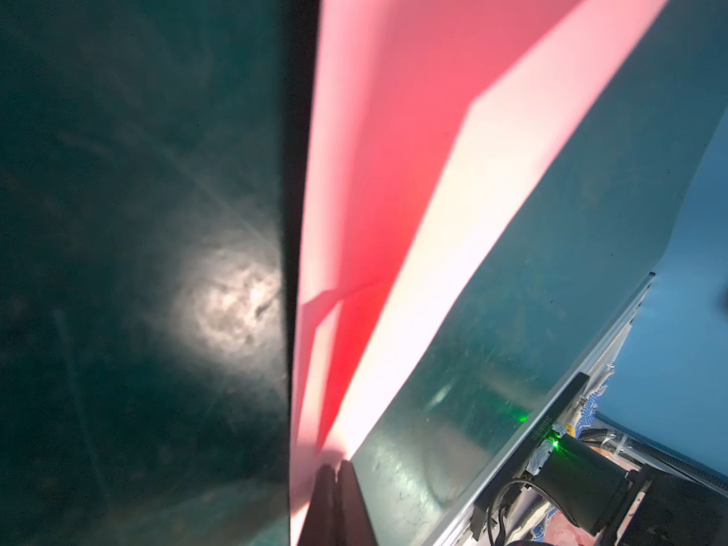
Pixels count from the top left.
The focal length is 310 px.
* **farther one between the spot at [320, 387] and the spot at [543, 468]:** the spot at [543, 468]
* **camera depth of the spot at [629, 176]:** 17.9 cm
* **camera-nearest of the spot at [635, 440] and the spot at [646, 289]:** the spot at [646, 289]
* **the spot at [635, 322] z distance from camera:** 48.1 cm
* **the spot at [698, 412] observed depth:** 47.8 cm
